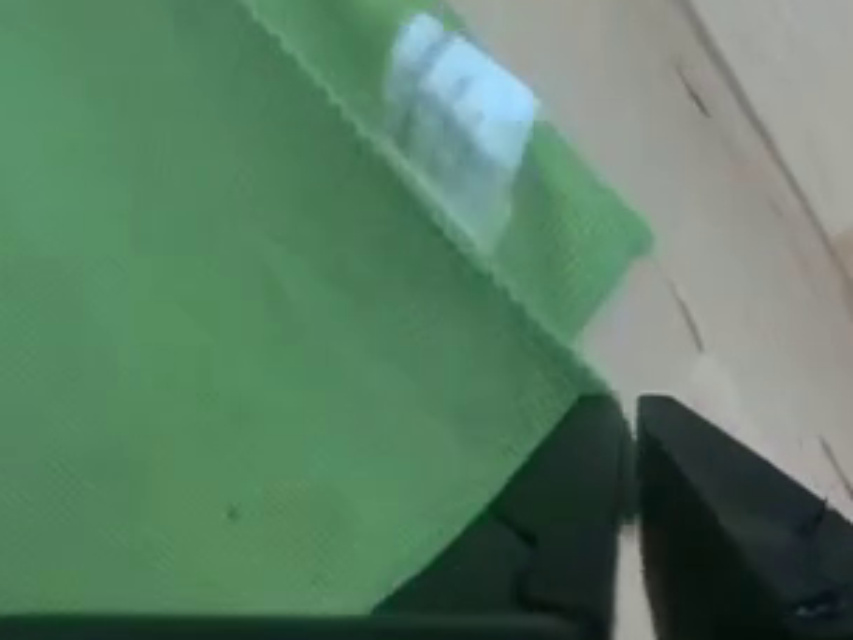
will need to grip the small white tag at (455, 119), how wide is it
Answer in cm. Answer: Approx. 4.4 cm
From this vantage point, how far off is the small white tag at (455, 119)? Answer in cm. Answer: Approx. 21.4 cm
